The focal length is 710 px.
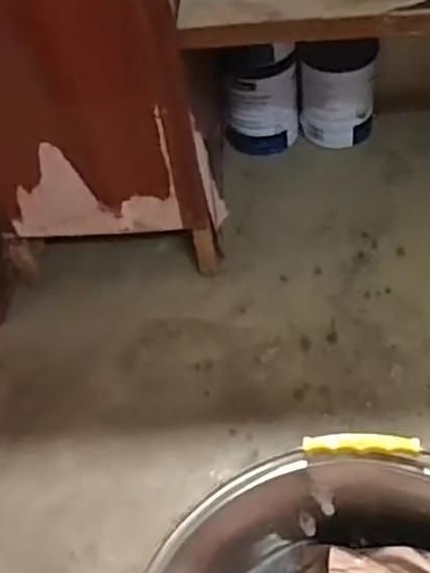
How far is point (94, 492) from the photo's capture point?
0.886 meters

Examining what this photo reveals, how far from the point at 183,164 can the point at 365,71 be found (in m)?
0.414

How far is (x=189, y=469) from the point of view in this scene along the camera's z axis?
0.888 meters

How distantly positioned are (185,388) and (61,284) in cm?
26.8

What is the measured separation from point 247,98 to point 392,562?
2.597ft

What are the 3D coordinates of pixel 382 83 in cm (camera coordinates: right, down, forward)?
(29.2, -35.3, 121.7)

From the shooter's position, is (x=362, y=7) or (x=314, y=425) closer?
(x=362, y=7)

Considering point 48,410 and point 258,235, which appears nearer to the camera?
point 48,410

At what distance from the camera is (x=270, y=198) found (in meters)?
1.130

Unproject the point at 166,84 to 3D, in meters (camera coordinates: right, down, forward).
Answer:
(-0.053, -0.224, 0.800)

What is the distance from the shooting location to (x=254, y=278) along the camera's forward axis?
1.068 meters

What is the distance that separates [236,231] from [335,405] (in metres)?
0.332

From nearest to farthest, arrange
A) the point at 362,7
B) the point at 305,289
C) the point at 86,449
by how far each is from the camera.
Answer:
1. the point at 362,7
2. the point at 86,449
3. the point at 305,289

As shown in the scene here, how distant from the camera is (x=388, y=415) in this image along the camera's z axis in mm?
886

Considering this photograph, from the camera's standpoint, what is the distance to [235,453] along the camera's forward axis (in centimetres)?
89.1

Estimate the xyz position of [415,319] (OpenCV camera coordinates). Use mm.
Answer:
(281, 46, 970)

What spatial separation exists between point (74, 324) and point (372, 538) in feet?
1.912

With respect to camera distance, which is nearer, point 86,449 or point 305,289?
point 86,449

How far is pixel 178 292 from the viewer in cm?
106.5

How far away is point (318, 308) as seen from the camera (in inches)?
39.90

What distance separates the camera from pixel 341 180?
1142 mm

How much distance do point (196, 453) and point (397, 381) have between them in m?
0.278

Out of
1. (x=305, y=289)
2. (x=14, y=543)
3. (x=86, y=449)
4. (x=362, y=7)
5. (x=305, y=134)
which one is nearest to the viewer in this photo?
(x=362, y=7)
